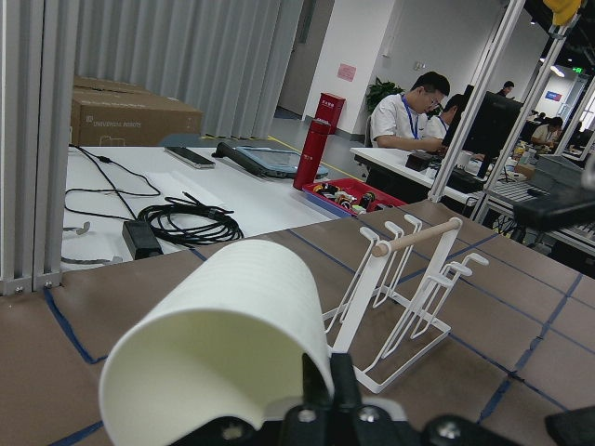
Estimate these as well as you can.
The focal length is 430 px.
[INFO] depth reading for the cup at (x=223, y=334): 18.3 centimetres
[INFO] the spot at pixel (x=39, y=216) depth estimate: 47.2 centimetres
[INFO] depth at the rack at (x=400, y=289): 79.2 centimetres
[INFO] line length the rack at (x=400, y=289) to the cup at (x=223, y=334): 65.1 centimetres
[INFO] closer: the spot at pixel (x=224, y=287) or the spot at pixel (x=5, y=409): the spot at pixel (x=224, y=287)
